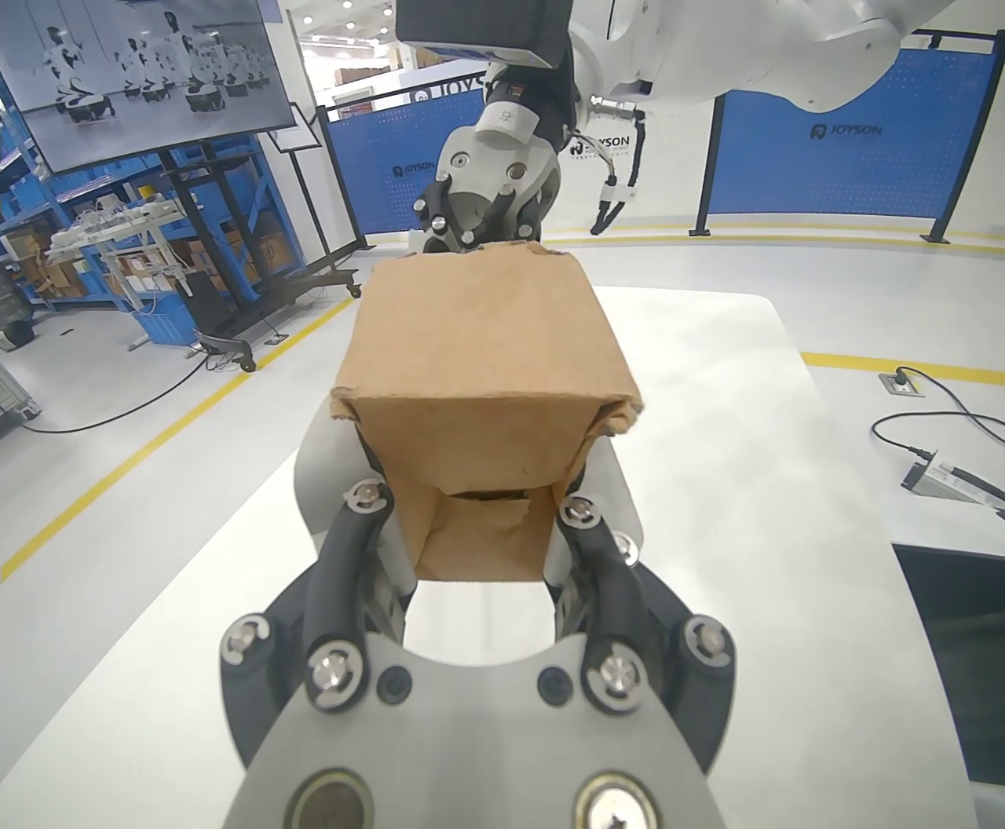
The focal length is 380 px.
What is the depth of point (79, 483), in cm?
145.5
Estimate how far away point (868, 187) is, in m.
2.131
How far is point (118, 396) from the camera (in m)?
2.014
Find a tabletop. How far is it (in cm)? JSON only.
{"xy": [745, 487], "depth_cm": 34.8}
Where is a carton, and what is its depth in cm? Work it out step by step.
Position in the image: (479, 345)
Endpoints: (380, 460), (617, 342)
Size in the image = √((617 − 380)² + (460 − 342)²) = 265 px
Actual size ≈ 6.4 cm
Depth = focal length × actual size ÷ size in the image = 380 × 6.4 ÷ 265 = 9.2 cm
